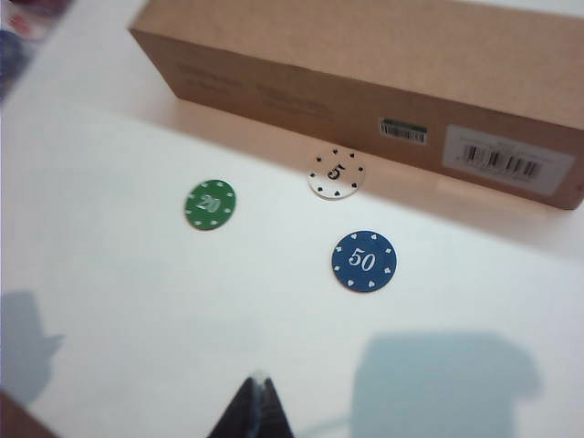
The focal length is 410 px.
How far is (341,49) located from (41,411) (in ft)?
0.942

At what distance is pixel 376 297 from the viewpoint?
239 mm

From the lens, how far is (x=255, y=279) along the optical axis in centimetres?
26.1

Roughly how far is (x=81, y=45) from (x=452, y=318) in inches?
15.75

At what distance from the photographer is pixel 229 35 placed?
0.253 meters

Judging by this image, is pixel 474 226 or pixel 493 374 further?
pixel 474 226

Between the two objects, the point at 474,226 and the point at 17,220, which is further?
the point at 17,220

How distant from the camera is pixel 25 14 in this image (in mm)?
398

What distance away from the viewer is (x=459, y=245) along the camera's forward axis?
23.9 centimetres

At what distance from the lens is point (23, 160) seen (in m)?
0.356

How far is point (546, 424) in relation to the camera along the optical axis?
19.7 cm

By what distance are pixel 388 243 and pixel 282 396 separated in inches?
4.18

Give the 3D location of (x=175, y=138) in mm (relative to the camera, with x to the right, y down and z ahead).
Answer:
(-94, -62, 322)

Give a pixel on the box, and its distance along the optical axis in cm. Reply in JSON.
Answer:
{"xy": [384, 68], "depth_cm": 21.6}

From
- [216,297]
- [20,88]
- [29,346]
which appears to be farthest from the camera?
[20,88]

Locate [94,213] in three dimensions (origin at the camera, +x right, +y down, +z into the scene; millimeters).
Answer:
(-153, -4, 314)

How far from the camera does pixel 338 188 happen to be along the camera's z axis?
27.0 cm

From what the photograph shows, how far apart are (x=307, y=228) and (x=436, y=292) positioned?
8.6 centimetres
